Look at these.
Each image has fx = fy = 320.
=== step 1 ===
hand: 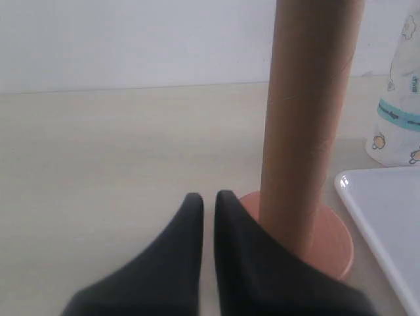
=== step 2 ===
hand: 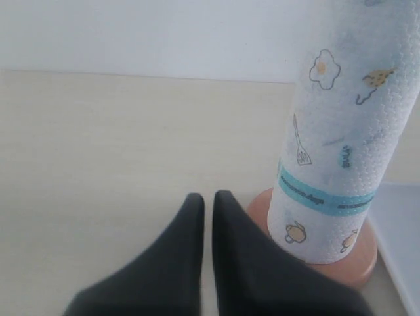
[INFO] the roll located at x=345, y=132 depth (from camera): 19 cm.
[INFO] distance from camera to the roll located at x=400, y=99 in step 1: 39 cm.
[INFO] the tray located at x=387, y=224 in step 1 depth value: 35 cm.
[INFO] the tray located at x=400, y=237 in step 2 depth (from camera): 34 cm.
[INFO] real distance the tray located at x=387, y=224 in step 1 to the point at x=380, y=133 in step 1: 13 cm.
